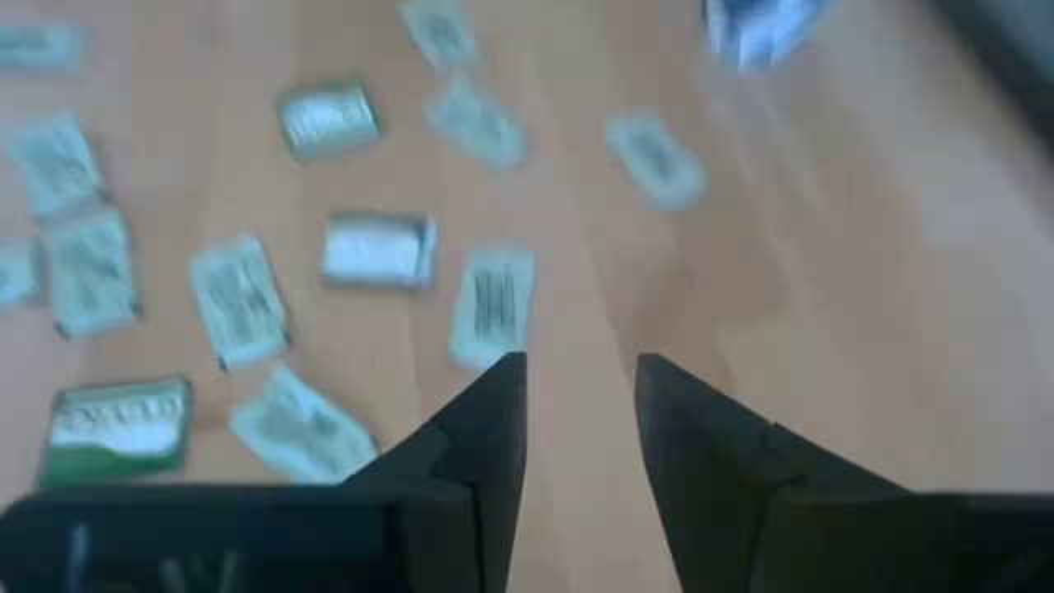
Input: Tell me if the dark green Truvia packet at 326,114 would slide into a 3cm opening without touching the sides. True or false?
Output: false
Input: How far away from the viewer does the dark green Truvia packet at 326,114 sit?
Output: It's 29.6cm away.
